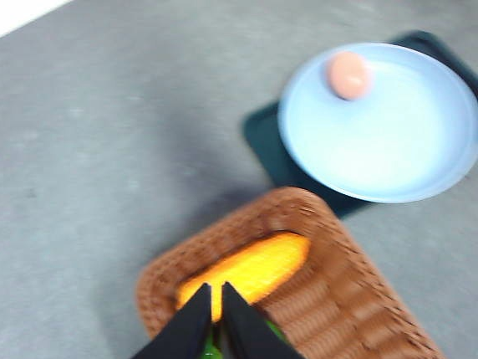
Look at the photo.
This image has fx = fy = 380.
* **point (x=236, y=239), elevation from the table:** 2 inches
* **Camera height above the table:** 16 inches
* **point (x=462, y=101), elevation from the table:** 1 inch
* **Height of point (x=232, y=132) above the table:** 0 inches
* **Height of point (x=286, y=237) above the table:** 2 inches
